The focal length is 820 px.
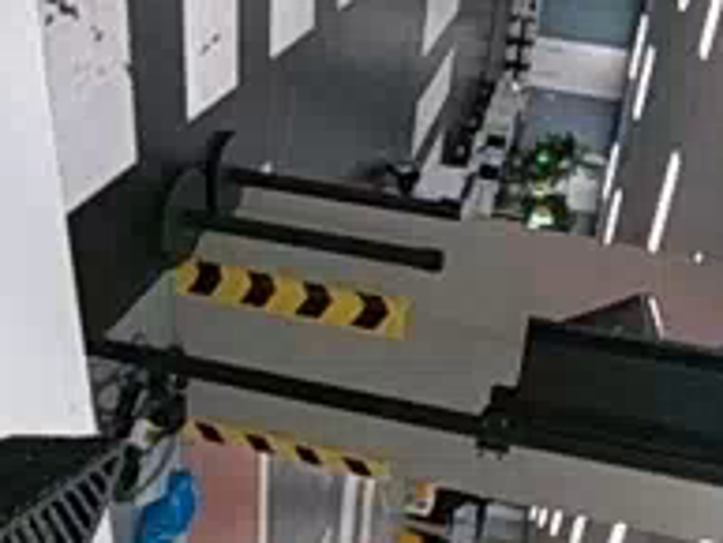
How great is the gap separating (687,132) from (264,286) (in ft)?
22.669

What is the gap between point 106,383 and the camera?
2.473m

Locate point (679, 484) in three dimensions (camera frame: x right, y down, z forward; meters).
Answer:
(1.057, 0.707, 2.667)

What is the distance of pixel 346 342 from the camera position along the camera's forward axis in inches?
108.86

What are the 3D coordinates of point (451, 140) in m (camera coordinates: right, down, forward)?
(1.146, -1.652, 10.073)

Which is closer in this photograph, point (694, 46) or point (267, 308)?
point (267, 308)

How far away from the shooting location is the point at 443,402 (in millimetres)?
2758

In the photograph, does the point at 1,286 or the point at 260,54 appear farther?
the point at 260,54

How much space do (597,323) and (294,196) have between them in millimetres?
1707

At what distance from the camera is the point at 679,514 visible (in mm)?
2720

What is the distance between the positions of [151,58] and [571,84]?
1410.0 centimetres

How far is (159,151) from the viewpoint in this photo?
2513mm

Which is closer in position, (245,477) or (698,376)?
(698,376)

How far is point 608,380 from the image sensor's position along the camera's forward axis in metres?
1.778

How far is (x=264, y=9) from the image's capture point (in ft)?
10.137

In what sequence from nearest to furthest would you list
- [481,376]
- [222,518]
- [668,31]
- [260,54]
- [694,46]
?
[481,376]
[260,54]
[222,518]
[694,46]
[668,31]

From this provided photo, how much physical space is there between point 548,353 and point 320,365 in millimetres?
1170

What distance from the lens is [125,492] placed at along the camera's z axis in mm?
2678

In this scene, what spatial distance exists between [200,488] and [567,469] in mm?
1508

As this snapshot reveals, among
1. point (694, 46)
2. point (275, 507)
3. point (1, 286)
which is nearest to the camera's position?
point (1, 286)

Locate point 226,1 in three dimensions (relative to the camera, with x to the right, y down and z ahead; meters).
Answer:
(-0.455, -0.922, 2.749)

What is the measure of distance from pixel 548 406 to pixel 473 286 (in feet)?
3.382

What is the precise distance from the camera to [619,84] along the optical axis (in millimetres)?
14902
